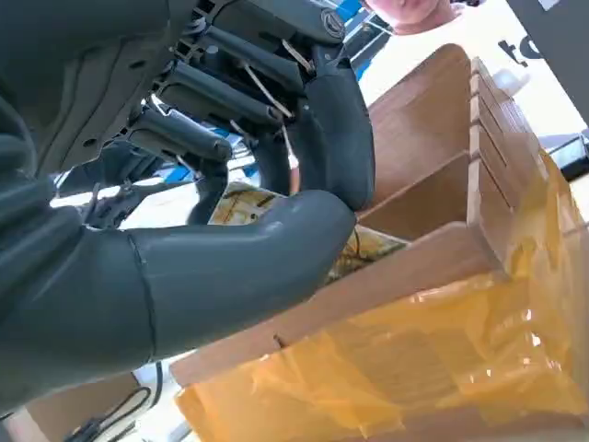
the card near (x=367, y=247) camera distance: 133 millimetres
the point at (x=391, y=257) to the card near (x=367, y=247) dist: 12 millimetres
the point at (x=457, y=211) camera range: 142 millimetres
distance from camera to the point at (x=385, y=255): 128 millimetres
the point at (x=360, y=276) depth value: 133 millimetres
